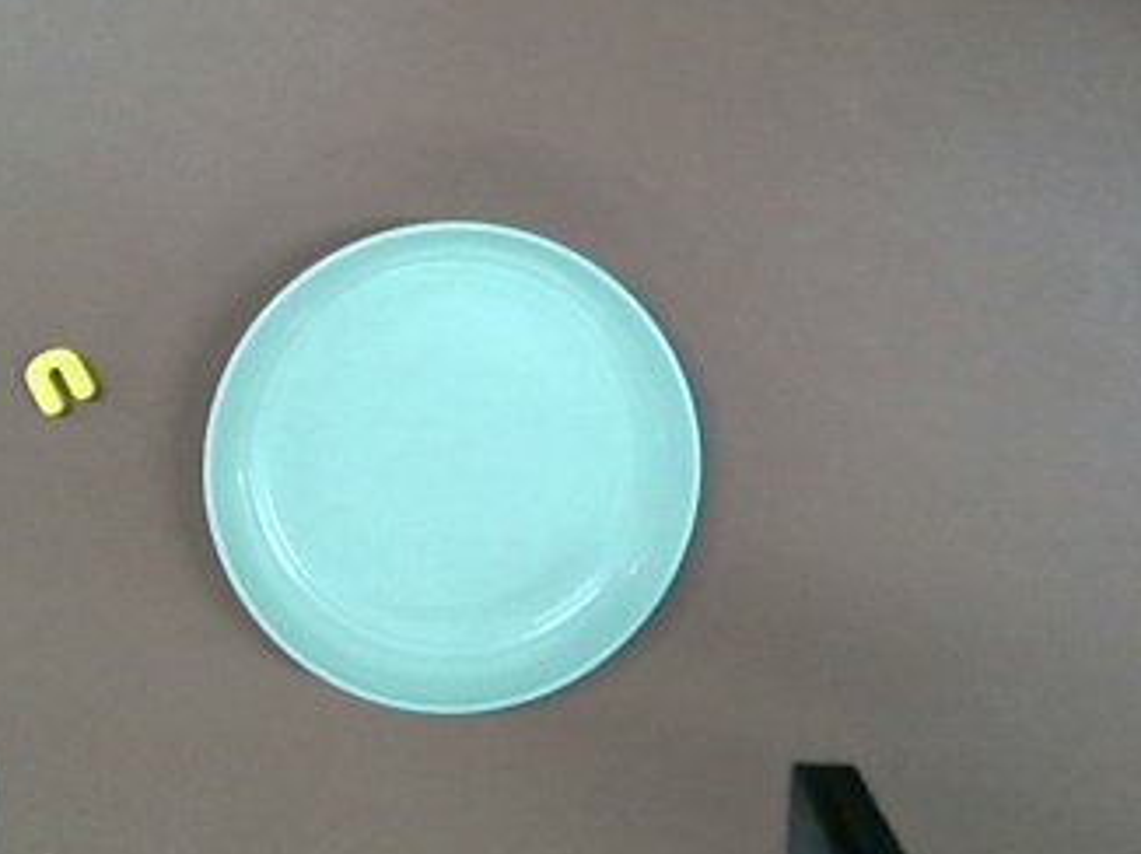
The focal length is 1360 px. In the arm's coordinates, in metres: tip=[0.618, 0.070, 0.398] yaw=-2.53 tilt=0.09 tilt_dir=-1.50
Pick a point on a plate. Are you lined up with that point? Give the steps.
Plate: at (456, 432)
Going straight down, the gripper lands at: (412, 409)
Gap right in the image ≈ 0.018 m
Gap up in the image ≈ -0.010 m
Image right, in the arm's axes = (cos(yaw), sin(yaw)) = (cos(-2.53), sin(-2.53)) = (-0.819, -0.574)
Image up, in the arm's axes = (-sin(yaw), cos(yaw)) = (0.574, -0.819)
Move = gap right · image right + gap up · image up = 0.018 · (-0.819, -0.574) + (-0.010) · (0.574, -0.819) = (-0.020, -0.002) m
New position = tip + move = (0.618, 0.070) + (-0.020, -0.002) = (0.598, 0.068) m
Distance to move = √((-0.020)² + (-0.002)²) = 0.02010 m
Lined up (within 0.02 m)? 0.02010 ≥ 0.02, so no
